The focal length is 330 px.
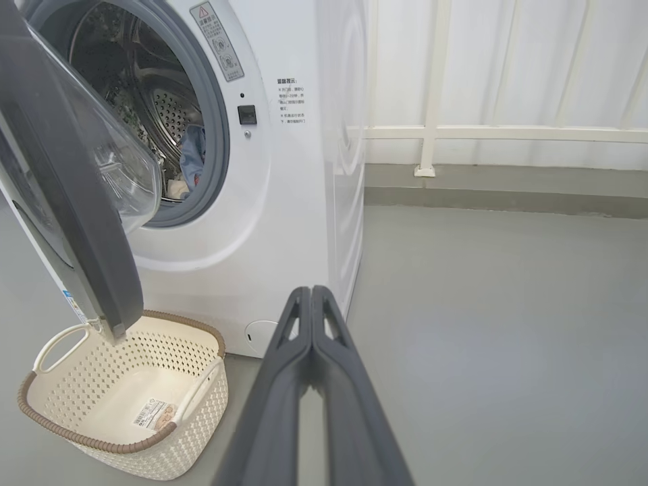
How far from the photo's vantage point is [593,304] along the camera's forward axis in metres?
0.734

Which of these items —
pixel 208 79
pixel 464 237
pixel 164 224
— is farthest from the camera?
pixel 464 237

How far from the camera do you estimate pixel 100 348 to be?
0.558 meters

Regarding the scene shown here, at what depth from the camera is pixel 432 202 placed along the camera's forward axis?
3.882 ft

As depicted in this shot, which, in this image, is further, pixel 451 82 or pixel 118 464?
pixel 451 82

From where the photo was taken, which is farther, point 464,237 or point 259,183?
point 464,237

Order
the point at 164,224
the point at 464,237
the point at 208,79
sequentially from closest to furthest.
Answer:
the point at 208,79
the point at 164,224
the point at 464,237

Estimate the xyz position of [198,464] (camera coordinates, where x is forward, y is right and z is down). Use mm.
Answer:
(465, -183, 323)

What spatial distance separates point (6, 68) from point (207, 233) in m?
0.340

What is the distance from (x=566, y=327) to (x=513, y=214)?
0.522 meters

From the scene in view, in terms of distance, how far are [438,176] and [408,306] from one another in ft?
2.136

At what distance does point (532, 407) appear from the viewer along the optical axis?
53.6cm

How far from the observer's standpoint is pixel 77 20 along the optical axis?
1.346 feet

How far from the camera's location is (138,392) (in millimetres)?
576

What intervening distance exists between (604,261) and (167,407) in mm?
1052

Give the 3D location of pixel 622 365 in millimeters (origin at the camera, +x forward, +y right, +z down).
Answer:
(596, 520, 214)

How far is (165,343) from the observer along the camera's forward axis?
582 mm

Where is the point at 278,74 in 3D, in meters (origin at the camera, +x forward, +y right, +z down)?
(0.334, -0.047, -0.172)

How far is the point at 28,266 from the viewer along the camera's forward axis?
3.167 ft

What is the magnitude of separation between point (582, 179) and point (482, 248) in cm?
53.0

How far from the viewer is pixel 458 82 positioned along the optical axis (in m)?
1.077

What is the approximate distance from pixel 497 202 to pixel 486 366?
69.9 cm

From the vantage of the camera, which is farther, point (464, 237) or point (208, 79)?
point (464, 237)
